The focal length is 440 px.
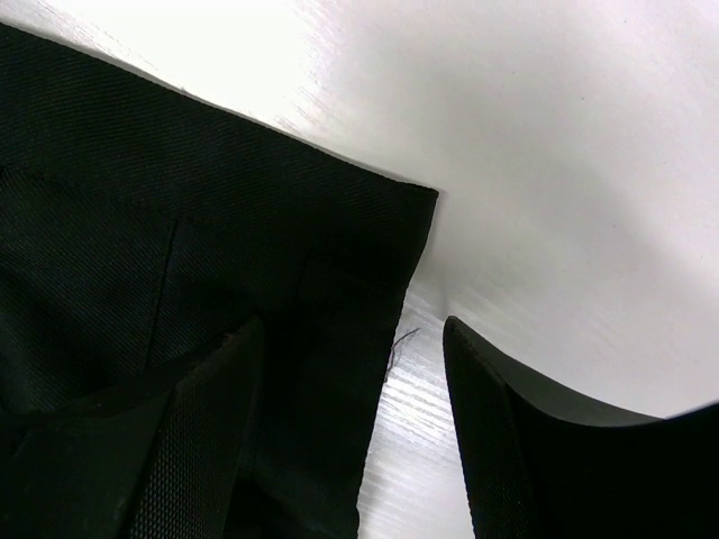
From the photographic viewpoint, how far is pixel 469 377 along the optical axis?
0.105 m

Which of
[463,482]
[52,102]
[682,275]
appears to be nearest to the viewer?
[52,102]

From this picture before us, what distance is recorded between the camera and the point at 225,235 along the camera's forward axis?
13.5 centimetres

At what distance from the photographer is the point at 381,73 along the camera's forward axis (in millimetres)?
125

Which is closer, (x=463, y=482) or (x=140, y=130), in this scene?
(x=140, y=130)

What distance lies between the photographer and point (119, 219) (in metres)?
0.129

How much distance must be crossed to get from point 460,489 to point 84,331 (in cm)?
15.7

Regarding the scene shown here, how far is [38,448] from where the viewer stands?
4.8 cm

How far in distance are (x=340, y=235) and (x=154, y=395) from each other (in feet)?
0.248

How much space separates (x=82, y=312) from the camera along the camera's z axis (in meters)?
0.135

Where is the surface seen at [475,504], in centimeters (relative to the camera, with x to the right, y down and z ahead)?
(2.4, 5.4, 9.9)

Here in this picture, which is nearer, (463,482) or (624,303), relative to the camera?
(624,303)

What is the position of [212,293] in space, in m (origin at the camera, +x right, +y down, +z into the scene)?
(-0.049, 0.009, 0.139)

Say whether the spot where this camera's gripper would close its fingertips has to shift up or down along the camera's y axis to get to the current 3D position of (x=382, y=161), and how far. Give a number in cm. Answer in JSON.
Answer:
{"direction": "up", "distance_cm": 5.1}

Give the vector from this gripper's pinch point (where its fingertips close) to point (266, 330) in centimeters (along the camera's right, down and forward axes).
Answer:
(-2.8, 0.2, -0.4)

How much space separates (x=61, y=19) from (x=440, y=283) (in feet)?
0.436

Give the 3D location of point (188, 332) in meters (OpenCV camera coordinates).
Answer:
(-0.058, 0.021, 0.141)

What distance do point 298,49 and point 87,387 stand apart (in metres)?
0.123

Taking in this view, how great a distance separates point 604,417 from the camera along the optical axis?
0.063m

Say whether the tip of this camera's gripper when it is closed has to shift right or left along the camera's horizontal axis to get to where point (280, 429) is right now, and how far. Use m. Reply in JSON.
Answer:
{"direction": "left", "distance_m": 0.026}

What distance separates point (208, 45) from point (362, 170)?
0.054m

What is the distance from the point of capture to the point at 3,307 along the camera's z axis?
0.129 m

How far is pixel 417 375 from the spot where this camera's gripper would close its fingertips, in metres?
0.036

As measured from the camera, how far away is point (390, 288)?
0.147m

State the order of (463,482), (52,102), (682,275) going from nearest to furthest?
(52,102)
(682,275)
(463,482)

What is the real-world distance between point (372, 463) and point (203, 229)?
11.5 cm
